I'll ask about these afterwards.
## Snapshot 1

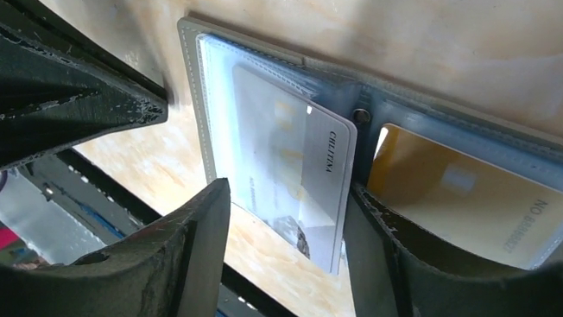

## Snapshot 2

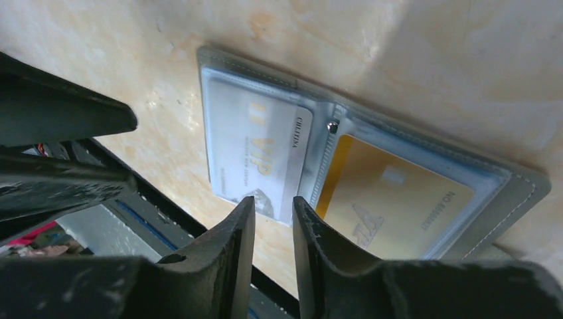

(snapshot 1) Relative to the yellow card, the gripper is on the left.
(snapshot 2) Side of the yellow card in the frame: right.
